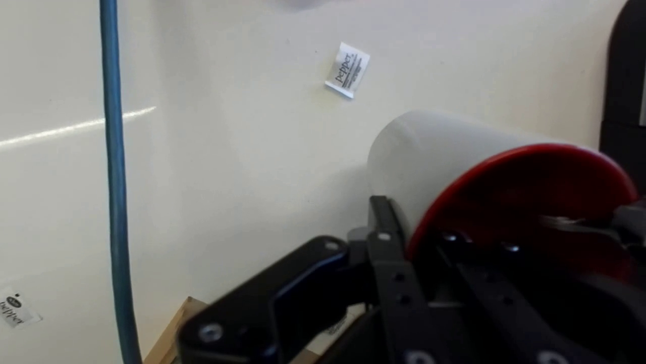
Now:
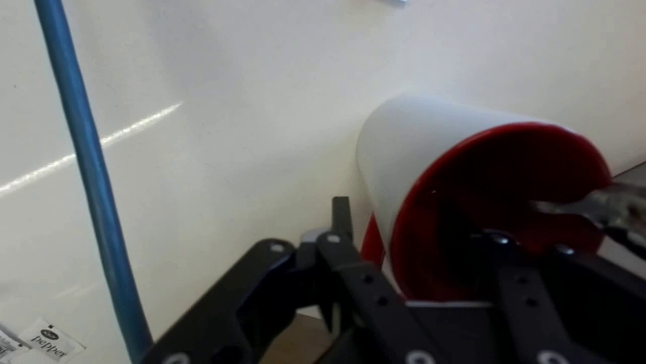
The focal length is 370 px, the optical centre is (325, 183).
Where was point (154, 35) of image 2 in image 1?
[168, 84]
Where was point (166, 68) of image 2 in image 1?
[172, 108]
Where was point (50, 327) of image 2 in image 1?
[16, 296]
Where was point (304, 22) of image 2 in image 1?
[280, 97]
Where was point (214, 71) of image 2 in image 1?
[207, 117]
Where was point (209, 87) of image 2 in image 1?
[201, 128]
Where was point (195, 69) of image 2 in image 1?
[193, 113]
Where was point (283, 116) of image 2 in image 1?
[253, 158]
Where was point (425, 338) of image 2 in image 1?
on the gripper
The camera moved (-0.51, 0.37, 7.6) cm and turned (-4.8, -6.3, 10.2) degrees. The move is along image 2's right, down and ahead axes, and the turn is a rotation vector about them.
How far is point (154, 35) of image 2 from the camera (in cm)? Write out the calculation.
Match in image 1: (168, 84)
Lens distortion: small
With the camera's turn undone = (168, 84) rotated by (4.8, 6.3, -10.2) degrees = (194, 81)
Shift in y = 81 - 35 = 46 px
Pixels from centre = 81 - 183 = -102 px
Depth = (focal length * move down - pixels from centre * move ahead) / shift = (370 * 0.37 - (-102) * 7.6) / 46 = (136.9 - (-775.2)) / 46 = 912.1 / 46 = 19.8 cm
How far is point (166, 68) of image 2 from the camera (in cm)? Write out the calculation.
Match in image 1: (172, 108)
Lens distortion: small
With the camera's turn undone = (172, 108) rotated by (4.8, 6.3, -10.2) degrees = (202, 103)
Shift in x = 202 - 166 = 36 px
Pixels from centre = 202 - 325 = -123 px
Depth = (focal length * move right - pixels from centre * move ahead) / shift = (370 * (-0.51) - (-123) * 7.6) / 36 = (-188.7 - (-934.8)) / 36 = 746.1 / 36 = 20.7 cm
